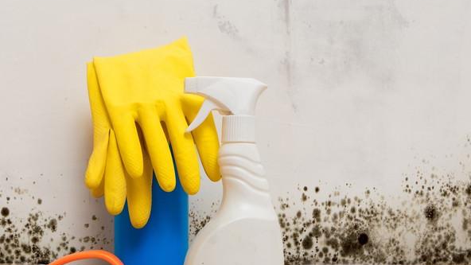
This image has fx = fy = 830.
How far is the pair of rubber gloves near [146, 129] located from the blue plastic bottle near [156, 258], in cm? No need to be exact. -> Approx. 14 centimeters
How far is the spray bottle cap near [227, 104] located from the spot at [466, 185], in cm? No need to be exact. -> Approx. 35 centimeters
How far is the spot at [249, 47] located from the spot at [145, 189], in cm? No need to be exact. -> Approx. 25 centimeters
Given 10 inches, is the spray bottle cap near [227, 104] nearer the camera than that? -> No
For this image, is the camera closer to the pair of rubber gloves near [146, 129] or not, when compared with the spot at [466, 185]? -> Yes
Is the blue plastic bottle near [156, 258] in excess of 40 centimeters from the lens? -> Yes
